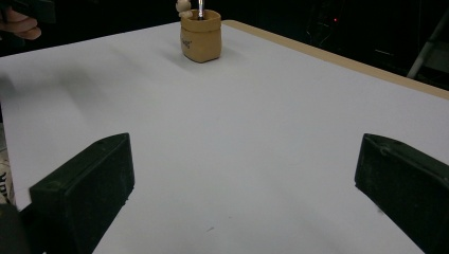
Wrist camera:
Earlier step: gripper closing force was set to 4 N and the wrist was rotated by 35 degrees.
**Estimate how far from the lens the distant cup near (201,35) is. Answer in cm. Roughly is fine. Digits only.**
40

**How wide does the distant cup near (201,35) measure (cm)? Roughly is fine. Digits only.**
7

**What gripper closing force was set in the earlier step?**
The gripper closing force was set to 4 N.

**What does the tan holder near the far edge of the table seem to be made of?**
It seems to be made of wood or a similar tan material.

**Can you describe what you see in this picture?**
Two dark gripper fingers reach over a mostly empty white tabletop, with a small tan holder containing a few items near the far edge and a dark background behind it.

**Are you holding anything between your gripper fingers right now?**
No, there is nothing between my gripper fingers.

